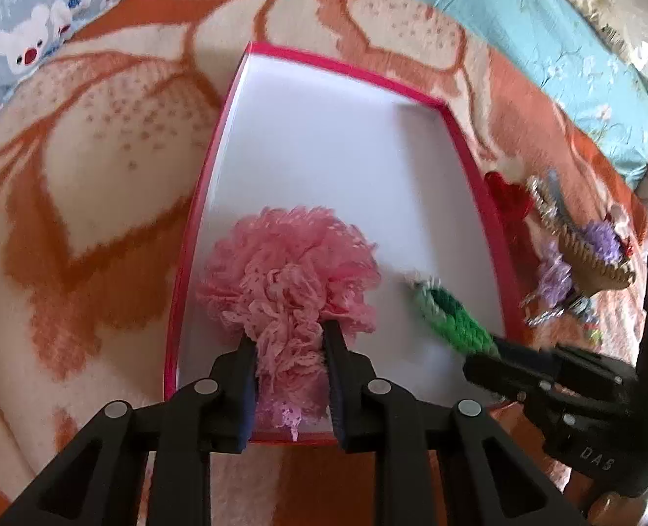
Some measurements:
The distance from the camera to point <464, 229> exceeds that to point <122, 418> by 16.3 cm.
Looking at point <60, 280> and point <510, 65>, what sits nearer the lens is point <60, 280>.
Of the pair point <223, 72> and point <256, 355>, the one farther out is point <223, 72>.
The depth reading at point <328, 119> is 22.3 cm.
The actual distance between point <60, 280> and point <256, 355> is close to 11.5 cm.
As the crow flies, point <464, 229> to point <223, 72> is 24.9 cm.
